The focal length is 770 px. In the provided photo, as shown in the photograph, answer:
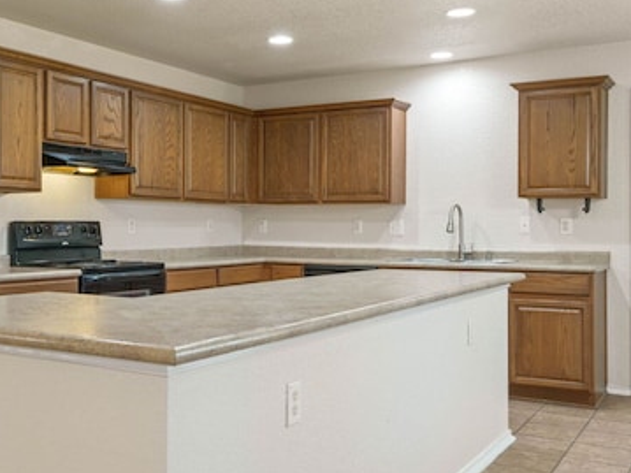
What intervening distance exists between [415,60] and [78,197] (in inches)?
105

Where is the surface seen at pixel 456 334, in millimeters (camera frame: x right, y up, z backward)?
(571, -403, -3249)

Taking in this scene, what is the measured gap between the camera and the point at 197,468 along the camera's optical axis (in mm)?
1608

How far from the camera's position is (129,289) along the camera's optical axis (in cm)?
451

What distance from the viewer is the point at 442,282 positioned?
324 centimetres

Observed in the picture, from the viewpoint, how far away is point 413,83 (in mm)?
6092

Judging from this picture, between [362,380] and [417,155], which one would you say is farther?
[417,155]

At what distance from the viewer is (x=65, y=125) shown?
454 centimetres

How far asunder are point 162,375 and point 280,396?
1.64ft

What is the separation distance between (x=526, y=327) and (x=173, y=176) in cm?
263

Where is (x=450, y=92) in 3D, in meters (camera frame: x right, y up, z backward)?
(1.02, 1.09, -5.96)

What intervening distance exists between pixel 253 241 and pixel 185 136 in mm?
1453

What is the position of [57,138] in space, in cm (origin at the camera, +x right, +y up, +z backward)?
(-154, 59, -447)

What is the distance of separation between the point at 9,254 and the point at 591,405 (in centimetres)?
369

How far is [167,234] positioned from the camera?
234 inches

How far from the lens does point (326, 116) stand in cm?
616

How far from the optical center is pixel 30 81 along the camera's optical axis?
427 centimetres

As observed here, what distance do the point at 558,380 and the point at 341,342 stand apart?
3.18 metres

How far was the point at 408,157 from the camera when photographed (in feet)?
20.2

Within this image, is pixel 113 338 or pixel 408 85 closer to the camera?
pixel 113 338

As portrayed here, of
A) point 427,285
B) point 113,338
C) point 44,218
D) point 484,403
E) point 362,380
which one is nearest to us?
point 113,338

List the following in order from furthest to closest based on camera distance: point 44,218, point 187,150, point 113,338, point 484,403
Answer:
point 187,150, point 44,218, point 484,403, point 113,338
